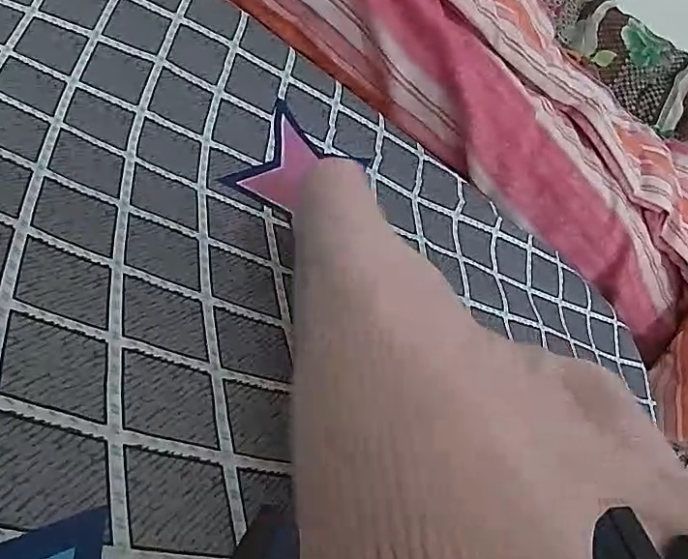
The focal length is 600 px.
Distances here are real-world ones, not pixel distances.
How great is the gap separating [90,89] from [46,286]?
0.139 metres

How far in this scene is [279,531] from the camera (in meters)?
0.104

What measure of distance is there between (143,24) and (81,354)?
22.2cm

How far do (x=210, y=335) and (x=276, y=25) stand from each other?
0.929ft

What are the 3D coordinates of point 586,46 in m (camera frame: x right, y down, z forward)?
(0.252, -0.264, 0.579)

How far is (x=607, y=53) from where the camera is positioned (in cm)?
58.7

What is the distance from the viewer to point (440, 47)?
434 millimetres

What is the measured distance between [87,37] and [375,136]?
0.214 m

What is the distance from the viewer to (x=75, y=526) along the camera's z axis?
13.8 cm

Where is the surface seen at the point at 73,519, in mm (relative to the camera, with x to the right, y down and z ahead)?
(-75, 60, 138)

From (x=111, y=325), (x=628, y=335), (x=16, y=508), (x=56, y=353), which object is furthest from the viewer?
(x=628, y=335)

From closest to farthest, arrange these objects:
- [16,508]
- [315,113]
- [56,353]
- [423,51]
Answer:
1. [16,508]
2. [56,353]
3. [315,113]
4. [423,51]

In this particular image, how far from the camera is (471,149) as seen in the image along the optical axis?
0.478 metres

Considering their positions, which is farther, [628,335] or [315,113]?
[628,335]

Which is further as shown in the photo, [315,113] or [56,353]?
[315,113]

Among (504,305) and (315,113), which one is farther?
(504,305)

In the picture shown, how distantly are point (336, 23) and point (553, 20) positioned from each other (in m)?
0.268

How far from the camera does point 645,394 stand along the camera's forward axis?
52.1 centimetres

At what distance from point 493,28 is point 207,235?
30.5cm

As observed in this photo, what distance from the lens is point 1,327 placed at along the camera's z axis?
0.532 ft

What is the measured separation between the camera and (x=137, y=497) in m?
0.157

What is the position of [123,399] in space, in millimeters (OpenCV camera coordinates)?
(-71, 36, 178)

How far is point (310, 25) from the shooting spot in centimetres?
42.0
